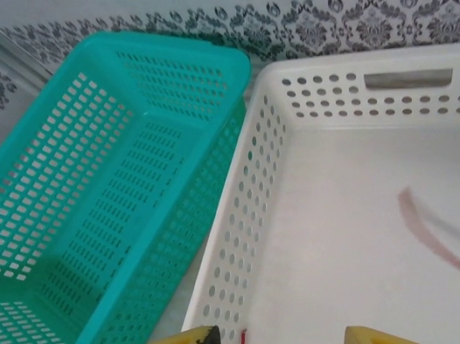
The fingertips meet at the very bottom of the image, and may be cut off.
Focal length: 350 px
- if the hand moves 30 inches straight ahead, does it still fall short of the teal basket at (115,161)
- No
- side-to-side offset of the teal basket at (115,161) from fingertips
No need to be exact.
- Left 9 inches
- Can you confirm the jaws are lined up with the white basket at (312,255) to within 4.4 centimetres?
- No
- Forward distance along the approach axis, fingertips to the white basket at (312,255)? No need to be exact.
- 8 inches
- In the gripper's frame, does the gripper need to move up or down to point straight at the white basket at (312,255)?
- Down
